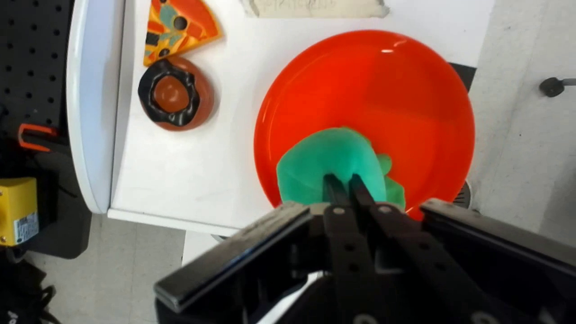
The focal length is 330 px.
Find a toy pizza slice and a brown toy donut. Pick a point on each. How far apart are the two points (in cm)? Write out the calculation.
Toy pizza slice: pixel (182, 25), depth ≈ 25.7 cm
Brown toy donut: pixel (174, 89), depth ≈ 26.0 cm
Offset across the image ≈ 5.0 cm
Depth offset = 26.0 - 25.7 = 0.3 cm
Total distance = √(offset across the image² + depth offset²) = √(5.0² + 0.3²) = 5.0 cm
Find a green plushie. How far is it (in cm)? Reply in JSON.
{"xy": [335, 152], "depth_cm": 16.7}
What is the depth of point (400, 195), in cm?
28.0
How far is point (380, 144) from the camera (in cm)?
28.9
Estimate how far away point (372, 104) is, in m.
0.28
